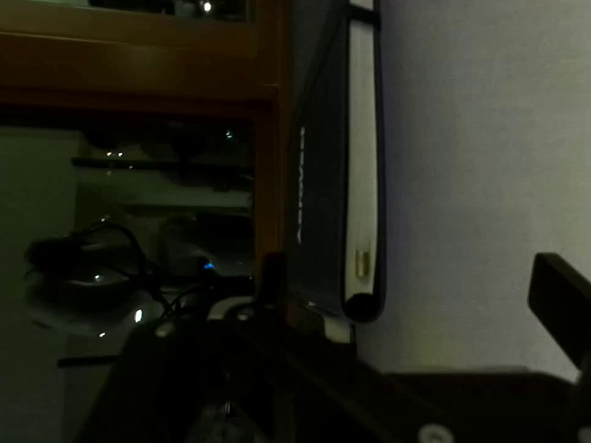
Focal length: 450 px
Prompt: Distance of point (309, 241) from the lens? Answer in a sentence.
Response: Its depth is about 0.243 m.

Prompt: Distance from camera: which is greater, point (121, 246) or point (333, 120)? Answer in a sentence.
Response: I think point (121, 246).

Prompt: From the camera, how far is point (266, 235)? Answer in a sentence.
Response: I'd say 0.438 m.

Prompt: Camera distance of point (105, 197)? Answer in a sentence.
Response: That's 4.025 m.

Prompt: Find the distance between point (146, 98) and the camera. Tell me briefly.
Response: Around 0.440 m.

